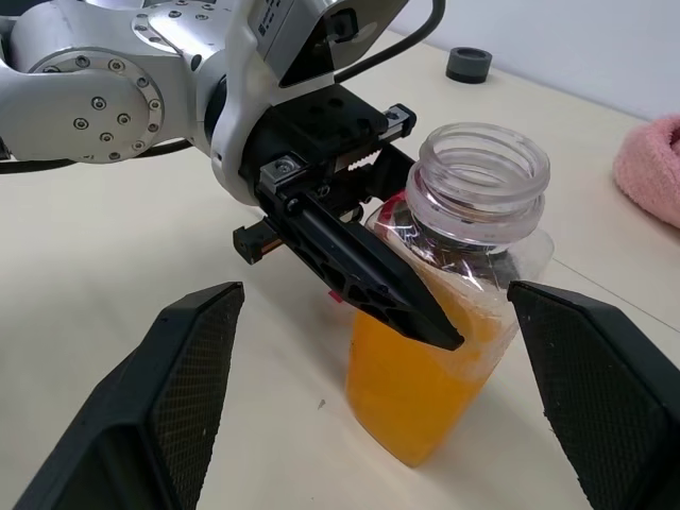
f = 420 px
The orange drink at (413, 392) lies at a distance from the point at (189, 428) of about 116 mm.
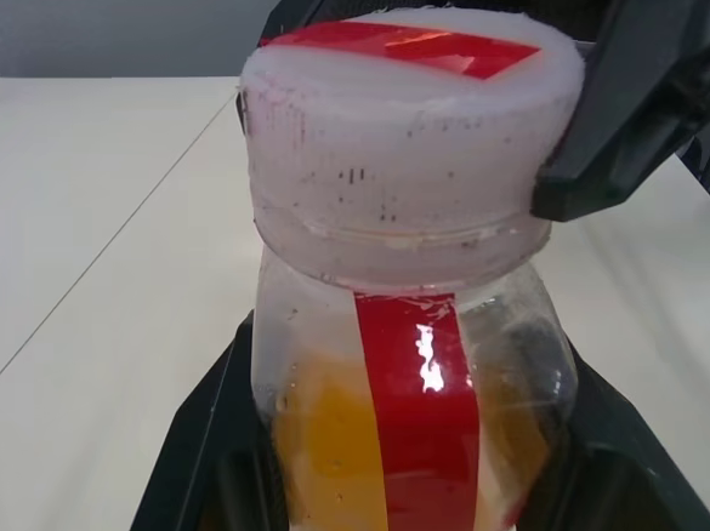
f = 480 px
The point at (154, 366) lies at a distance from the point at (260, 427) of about 168 mm.
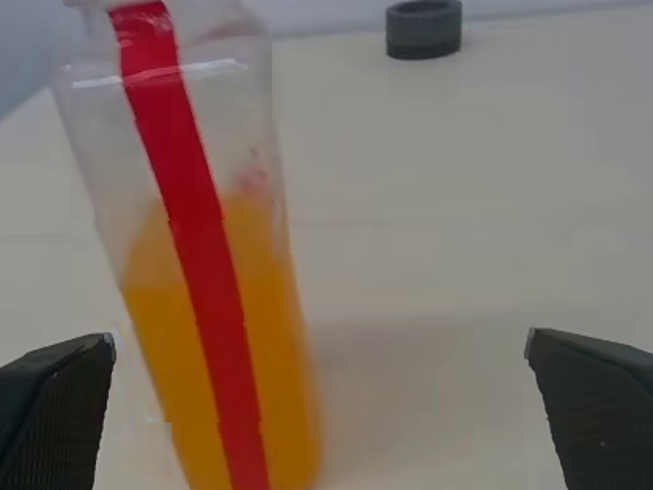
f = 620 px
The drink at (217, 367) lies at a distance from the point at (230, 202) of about 43 mm.
